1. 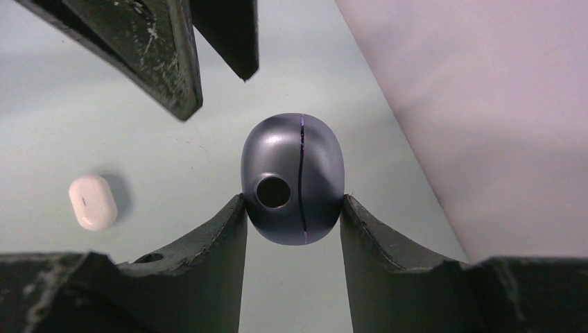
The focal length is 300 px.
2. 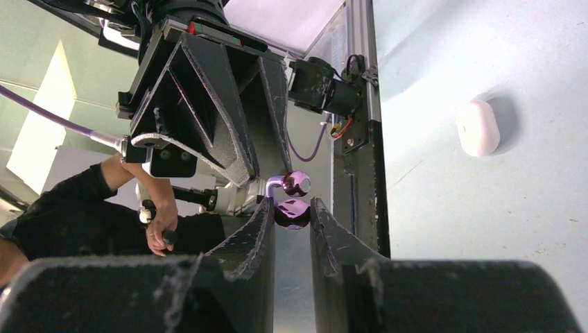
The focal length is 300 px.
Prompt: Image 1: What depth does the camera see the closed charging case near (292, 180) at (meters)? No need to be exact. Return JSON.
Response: {"estimate_m": 0.13}

